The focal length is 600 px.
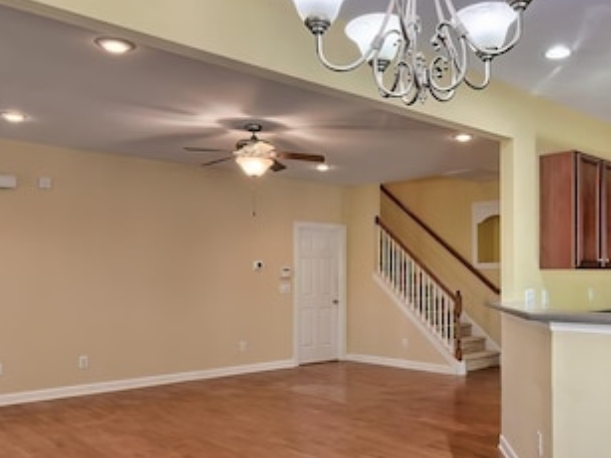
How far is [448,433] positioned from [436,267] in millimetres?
4556

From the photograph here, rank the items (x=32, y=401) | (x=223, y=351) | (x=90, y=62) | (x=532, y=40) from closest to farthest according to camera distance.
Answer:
(x=532, y=40), (x=90, y=62), (x=32, y=401), (x=223, y=351)

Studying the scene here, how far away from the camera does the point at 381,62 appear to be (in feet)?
8.16

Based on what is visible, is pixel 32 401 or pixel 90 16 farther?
pixel 32 401

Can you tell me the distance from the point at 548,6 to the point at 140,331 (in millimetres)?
5832

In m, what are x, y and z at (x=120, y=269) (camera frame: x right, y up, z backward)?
(-2.06, -0.51, -7.29)

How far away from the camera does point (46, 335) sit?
6782 mm

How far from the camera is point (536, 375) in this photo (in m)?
3.20

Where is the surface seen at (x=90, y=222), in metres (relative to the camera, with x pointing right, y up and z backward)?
(-2.30, 0.03, -7.14)

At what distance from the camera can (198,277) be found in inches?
308

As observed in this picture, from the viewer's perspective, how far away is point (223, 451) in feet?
14.5

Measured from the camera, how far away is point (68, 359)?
271 inches

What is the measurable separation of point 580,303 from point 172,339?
4.89 meters

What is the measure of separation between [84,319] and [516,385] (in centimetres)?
500

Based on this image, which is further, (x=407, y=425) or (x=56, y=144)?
(x=56, y=144)

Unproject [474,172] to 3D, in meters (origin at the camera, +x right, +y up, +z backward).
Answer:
(2.23, 0.74, -7.68)

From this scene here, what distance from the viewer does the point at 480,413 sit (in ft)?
17.2

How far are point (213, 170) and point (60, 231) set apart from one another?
6.38 feet

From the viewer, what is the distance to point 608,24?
3165 millimetres

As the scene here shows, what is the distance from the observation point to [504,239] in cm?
419

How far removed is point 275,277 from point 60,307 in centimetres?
271

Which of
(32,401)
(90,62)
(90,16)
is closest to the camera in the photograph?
(90,16)

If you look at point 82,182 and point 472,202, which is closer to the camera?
point 82,182
